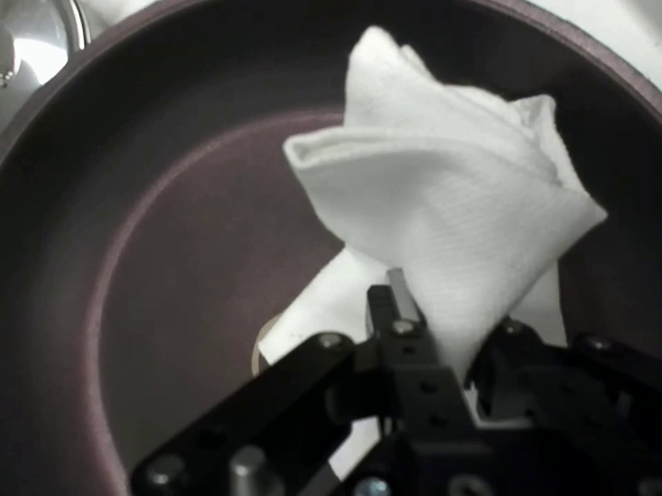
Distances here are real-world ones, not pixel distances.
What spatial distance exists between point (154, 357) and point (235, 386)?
0.146 feet

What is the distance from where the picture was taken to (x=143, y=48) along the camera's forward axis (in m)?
0.197

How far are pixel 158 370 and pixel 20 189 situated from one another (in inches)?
4.11

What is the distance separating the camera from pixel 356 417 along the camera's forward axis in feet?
0.404

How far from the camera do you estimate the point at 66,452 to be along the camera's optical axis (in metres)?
0.249

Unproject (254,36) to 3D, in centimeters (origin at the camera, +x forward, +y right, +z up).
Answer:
(20.6, -3.1, 8.6)

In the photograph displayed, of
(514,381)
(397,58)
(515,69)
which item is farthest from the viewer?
(515,69)

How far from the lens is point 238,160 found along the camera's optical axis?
238 mm

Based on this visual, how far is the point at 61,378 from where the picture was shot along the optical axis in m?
0.252

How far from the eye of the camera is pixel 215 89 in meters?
0.226

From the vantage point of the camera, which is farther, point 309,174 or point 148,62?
point 148,62

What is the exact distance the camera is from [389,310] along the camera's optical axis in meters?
0.137

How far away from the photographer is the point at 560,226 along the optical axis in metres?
0.131

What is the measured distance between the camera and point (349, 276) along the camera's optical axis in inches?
6.90

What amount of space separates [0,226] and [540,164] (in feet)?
0.701

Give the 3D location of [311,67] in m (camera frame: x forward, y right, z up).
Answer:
(0.220, -0.009, 0.079)

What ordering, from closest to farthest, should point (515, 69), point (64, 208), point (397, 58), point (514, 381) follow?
point (514, 381) → point (397, 58) → point (515, 69) → point (64, 208)

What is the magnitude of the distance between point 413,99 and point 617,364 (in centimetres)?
8.7

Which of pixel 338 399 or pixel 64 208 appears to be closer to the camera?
pixel 338 399

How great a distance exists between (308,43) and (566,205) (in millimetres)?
129

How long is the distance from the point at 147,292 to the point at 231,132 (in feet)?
0.293

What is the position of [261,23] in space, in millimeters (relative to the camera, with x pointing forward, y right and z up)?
(198, -27, 88)
